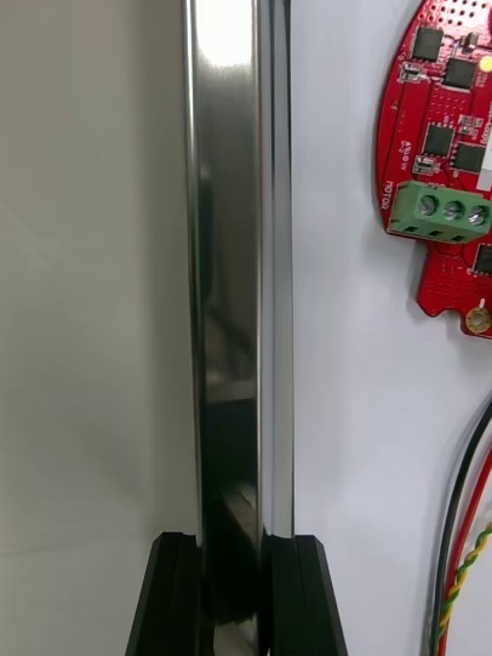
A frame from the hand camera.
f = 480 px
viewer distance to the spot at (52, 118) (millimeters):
93
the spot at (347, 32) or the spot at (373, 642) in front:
spot at (347, 32)
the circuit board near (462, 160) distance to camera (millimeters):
103
